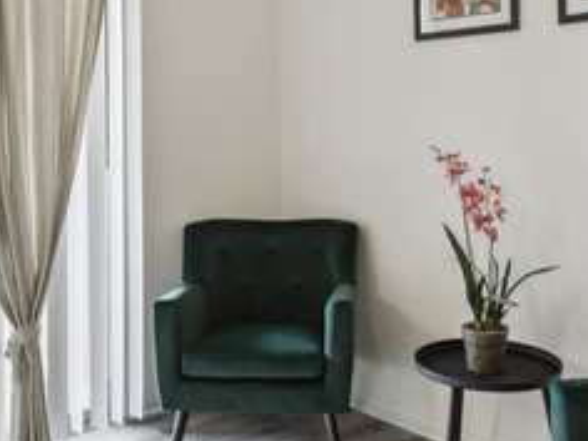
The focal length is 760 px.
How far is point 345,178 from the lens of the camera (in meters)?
3.42

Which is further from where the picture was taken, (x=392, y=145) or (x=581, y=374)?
(x=392, y=145)

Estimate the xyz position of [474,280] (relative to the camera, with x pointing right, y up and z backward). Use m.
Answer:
(0.63, -0.20, -2.69)

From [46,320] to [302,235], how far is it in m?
1.10

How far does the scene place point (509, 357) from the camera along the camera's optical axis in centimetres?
256

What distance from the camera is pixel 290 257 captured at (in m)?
3.29

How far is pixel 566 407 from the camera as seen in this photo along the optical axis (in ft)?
6.33

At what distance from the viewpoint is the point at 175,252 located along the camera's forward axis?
3.42m

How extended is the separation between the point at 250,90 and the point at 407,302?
48.7 inches

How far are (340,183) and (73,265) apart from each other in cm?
121

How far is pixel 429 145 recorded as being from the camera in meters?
3.05

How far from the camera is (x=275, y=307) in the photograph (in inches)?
130

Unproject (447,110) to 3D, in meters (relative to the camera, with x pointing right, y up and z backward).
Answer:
(0.60, 0.44, -2.97)

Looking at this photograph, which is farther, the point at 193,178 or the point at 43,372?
the point at 193,178

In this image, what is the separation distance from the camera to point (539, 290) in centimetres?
274

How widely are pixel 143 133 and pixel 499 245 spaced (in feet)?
5.03

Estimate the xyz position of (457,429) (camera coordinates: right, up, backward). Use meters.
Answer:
(0.51, -0.64, -2.48)

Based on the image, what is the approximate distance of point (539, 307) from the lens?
9.00ft

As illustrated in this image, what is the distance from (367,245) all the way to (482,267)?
24.1 inches

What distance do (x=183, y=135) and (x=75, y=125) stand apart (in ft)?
2.03

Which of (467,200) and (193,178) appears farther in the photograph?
(193,178)
